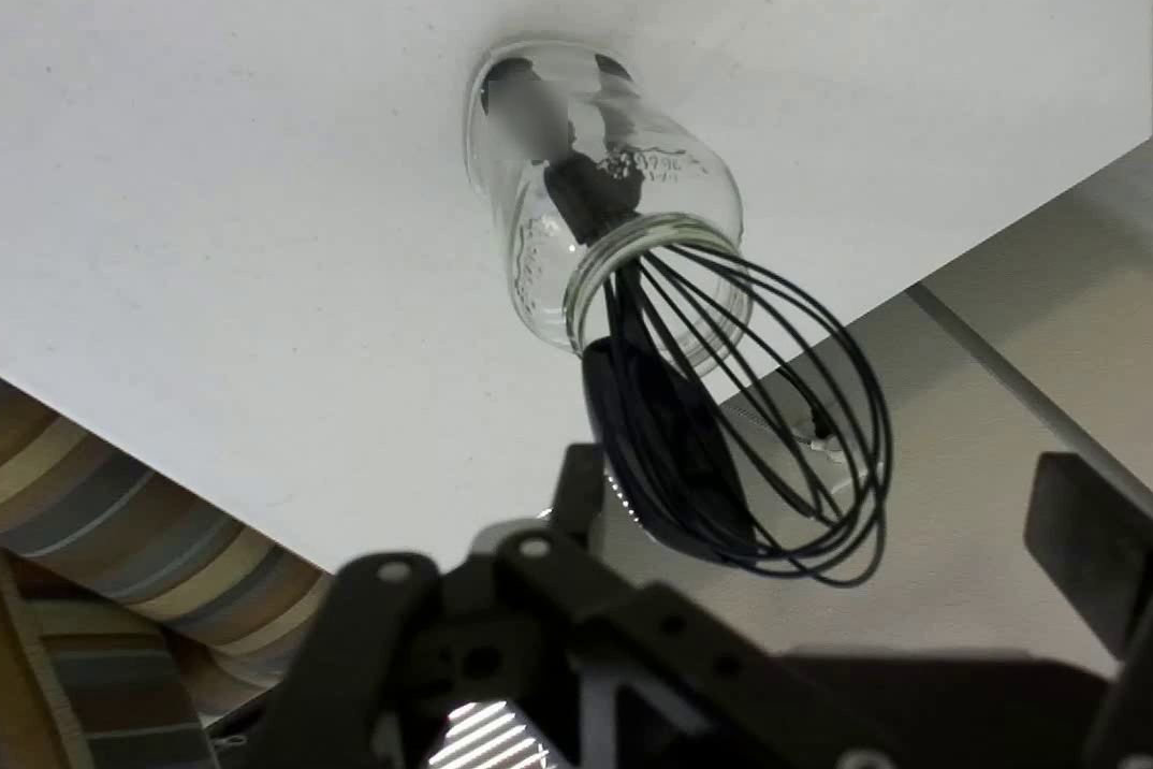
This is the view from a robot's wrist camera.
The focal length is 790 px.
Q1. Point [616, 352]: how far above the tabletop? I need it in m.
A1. 0.190

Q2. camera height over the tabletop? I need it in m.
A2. 0.364

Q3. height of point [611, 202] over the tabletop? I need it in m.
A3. 0.146

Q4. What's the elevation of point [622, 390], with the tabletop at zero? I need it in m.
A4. 0.200

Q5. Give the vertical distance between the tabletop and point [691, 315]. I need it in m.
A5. 0.175

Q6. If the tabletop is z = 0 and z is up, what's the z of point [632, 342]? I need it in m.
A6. 0.188

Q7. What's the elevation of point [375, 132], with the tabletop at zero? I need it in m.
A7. 0.000

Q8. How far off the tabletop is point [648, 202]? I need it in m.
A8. 0.149

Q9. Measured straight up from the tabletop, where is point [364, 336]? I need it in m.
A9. 0.000

